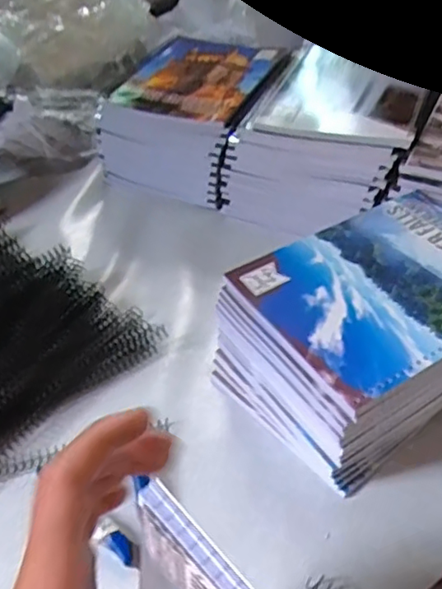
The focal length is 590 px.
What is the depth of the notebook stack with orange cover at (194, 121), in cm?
69.6
